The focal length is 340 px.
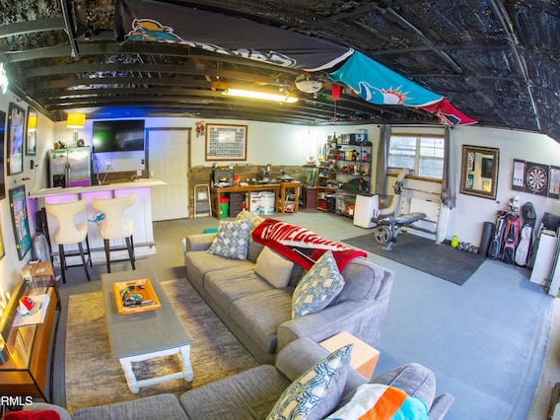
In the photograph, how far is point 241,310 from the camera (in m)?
3.04

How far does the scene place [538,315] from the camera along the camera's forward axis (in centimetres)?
417

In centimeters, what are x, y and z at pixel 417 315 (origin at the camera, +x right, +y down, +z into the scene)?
(161, 125, 399)

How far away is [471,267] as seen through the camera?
563 cm

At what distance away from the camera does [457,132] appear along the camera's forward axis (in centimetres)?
667

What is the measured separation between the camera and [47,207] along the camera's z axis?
4.11 metres

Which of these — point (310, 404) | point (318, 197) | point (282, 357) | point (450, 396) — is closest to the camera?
point (310, 404)

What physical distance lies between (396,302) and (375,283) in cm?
153

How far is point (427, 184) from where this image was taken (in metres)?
7.30

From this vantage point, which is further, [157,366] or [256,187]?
[256,187]

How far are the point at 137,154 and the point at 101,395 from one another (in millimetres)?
5583

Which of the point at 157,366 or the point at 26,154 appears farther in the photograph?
the point at 26,154

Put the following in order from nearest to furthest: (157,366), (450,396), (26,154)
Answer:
(450,396) < (157,366) < (26,154)

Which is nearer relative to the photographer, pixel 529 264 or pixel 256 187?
pixel 529 264

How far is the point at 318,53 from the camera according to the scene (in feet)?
9.12

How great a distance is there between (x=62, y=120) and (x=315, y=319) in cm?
607

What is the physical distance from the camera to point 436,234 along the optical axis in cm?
697

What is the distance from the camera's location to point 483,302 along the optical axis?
446cm

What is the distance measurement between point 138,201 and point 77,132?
7.91 ft

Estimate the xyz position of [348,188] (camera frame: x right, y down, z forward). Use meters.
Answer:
(1.73, -0.54, 8.54)

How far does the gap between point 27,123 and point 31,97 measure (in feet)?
1.07

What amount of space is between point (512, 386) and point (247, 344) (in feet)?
7.59

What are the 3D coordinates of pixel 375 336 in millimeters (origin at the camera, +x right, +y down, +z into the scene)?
(906, 1211, 3230)
